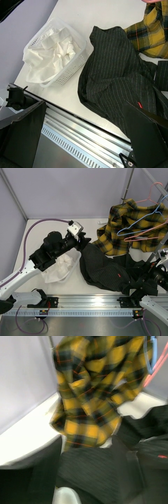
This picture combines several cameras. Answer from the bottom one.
| depth at the point at column 15, row 342 | 528 millimeters |
| depth reading for the point at column 137, row 346 | 487 millimeters |
| camera depth of the cloth at column 96, row 469 | 450 millimeters |
| farthest of the point at column 89, row 422 and the point at column 126, row 384 | the point at column 126, row 384 |
| depth of the point at column 77, row 341 | 360 millimeters |
| depth to the point at column 133, row 343 | 487 millimeters |
| the point at column 65, row 389 range from camera | 454 millimeters |
